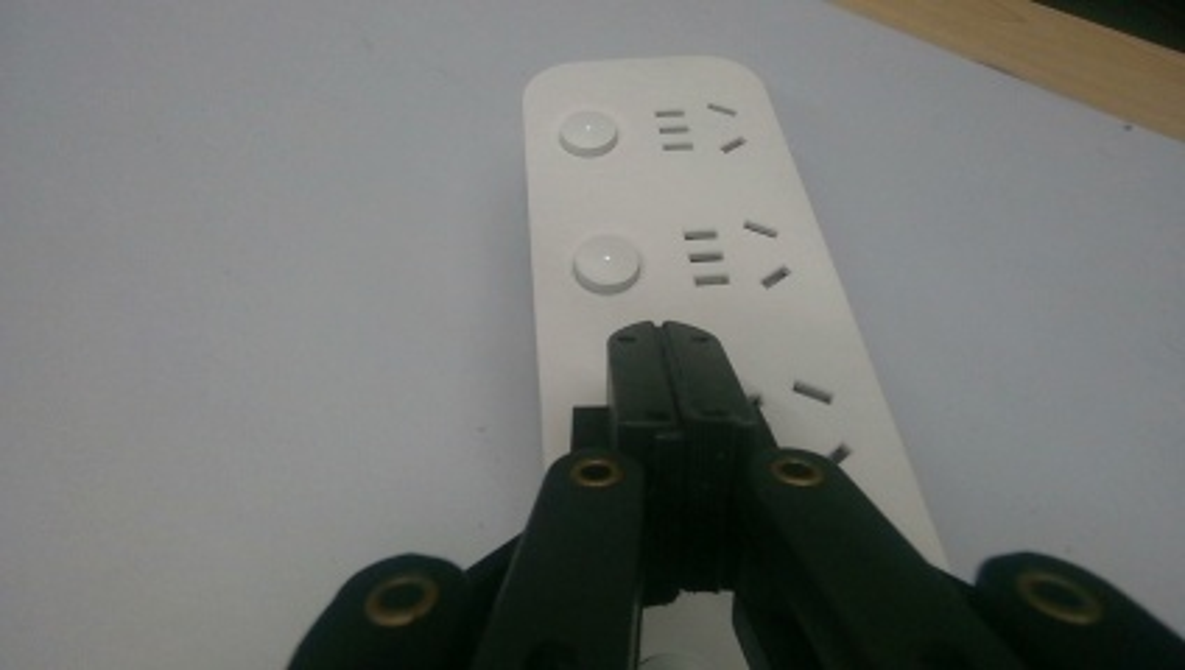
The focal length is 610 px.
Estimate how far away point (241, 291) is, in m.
0.164
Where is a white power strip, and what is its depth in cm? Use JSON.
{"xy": [677, 238], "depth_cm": 13.4}
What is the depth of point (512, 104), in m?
0.205
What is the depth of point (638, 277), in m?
0.129
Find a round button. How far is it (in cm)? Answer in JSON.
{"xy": [607, 263], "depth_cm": 12.8}
